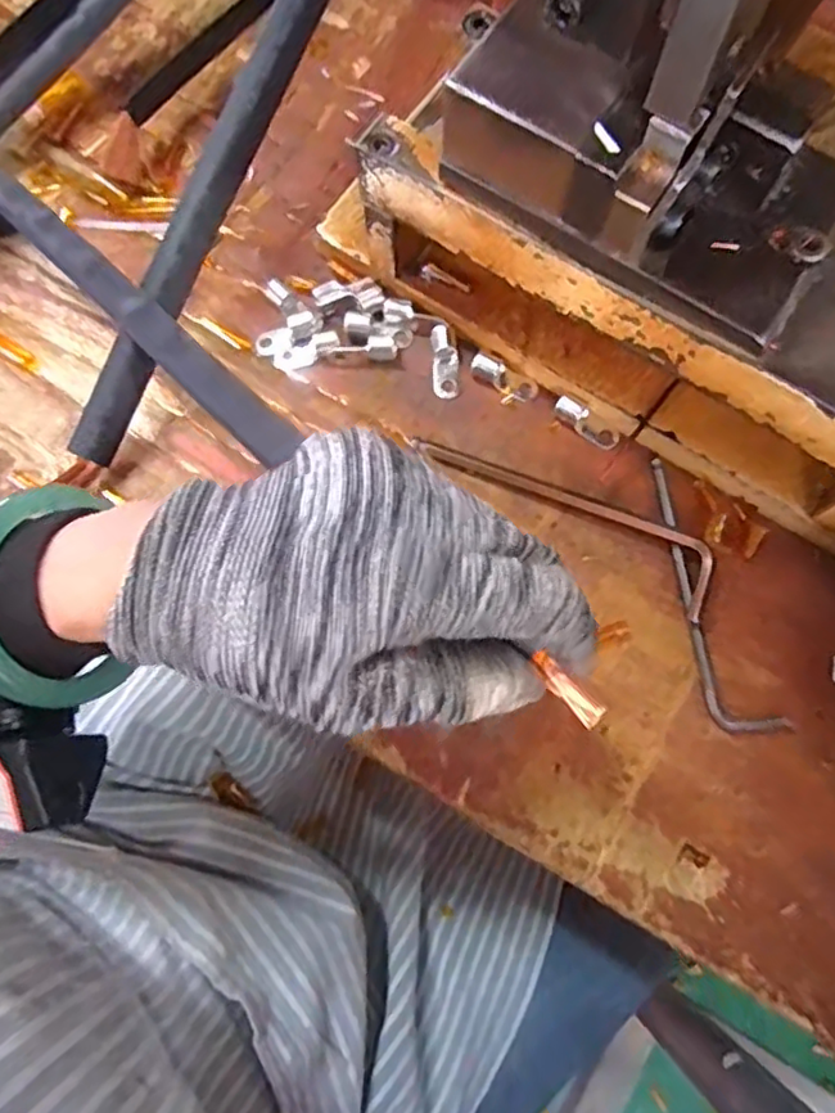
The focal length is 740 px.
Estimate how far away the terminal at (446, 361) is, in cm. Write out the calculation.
Edge pixels: (442, 322), (446, 400)
Real size ≈ 3.6 cm
Size in the image = √((446 − 442)² + (400 − 322)²) = 78 px
Depth = focal length × real size ÷ size in the image = 740 × 3.6 ÷ 78 = 34.2 cm
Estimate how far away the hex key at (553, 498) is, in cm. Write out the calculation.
Edge pixels: (417, 441), (701, 620)
Real size ≈ 14.4 cm
Size in the image = √((701 − 417)² + (620 − 441)²) = 336 px
Depth = focal length × real size ÷ size in the image = 740 × 14.4 ÷ 336 = 31.7 cm
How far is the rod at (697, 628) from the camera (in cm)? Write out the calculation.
Edge pixels: (653, 456), (788, 730)
Real size ≈ 12.8 cm
Size in the image = √((788 − 653)² + (730 − 456)²) = 305 px
Depth = focal length × real size ÷ size in the image = 740 × 12.8 ÷ 305 = 31.1 cm
